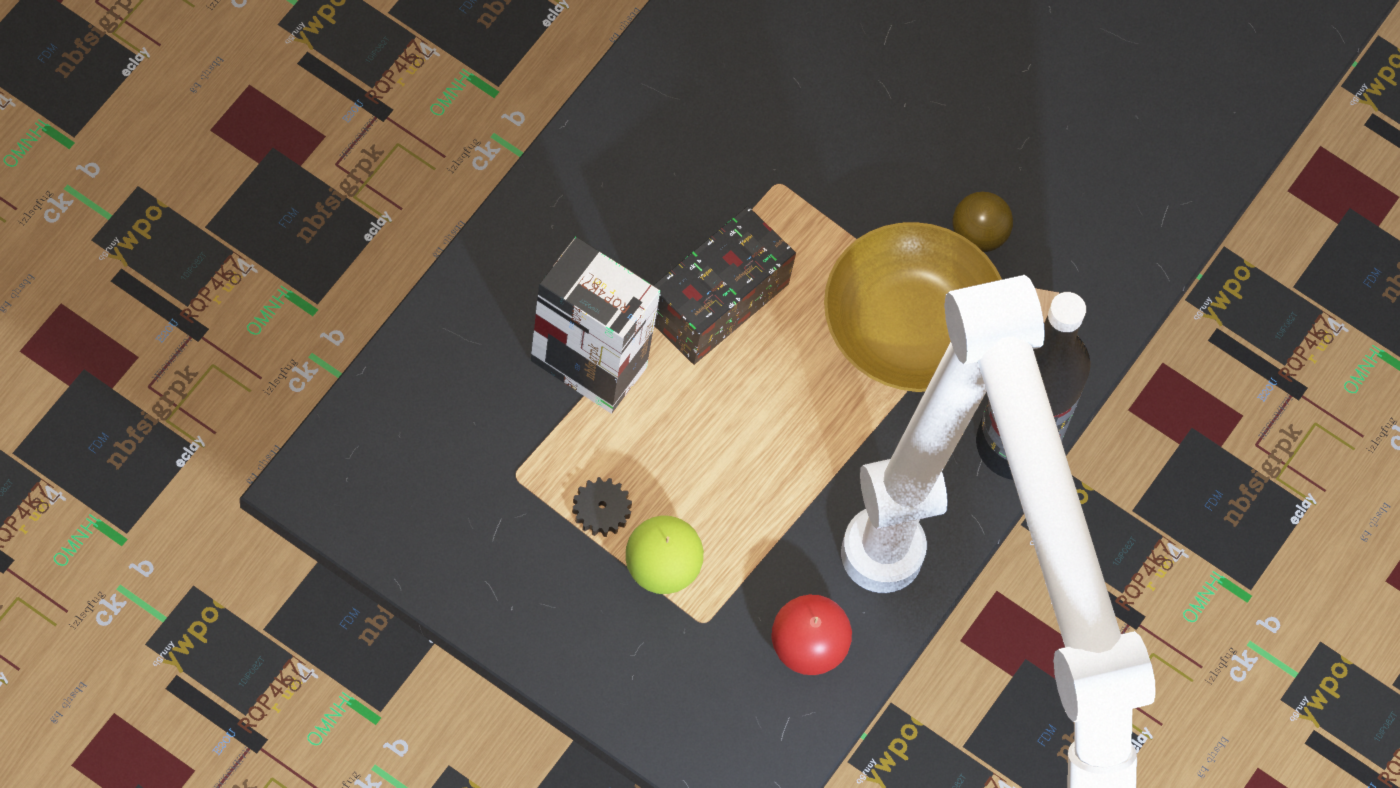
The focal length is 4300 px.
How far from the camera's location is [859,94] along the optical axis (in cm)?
409.6

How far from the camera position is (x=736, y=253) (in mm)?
3937

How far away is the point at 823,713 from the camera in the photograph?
384.7 cm

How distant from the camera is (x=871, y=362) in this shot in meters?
3.969

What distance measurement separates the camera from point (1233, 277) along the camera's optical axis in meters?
4.747

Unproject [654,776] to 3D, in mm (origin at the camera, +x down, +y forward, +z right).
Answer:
(339, 3811, -40)

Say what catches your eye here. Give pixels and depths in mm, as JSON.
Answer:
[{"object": "ball", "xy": [983, 220], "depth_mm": 3993}, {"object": "bowl", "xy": [900, 299], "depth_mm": 4007}]

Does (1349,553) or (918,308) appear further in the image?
(1349,553)

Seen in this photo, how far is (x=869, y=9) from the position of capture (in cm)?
413.3

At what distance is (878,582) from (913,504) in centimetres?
15.9

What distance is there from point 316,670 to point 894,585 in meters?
0.842

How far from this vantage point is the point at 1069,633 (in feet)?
10.765

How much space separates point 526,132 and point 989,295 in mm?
1521

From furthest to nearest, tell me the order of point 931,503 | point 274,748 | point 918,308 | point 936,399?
point 274,748 > point 918,308 > point 931,503 > point 936,399

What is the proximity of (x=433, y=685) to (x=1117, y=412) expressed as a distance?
80.7 centimetres

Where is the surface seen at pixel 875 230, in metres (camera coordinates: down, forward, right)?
(-0.152, 3.997, 0.163)

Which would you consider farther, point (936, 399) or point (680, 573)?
point (680, 573)

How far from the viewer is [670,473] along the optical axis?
392.4 cm
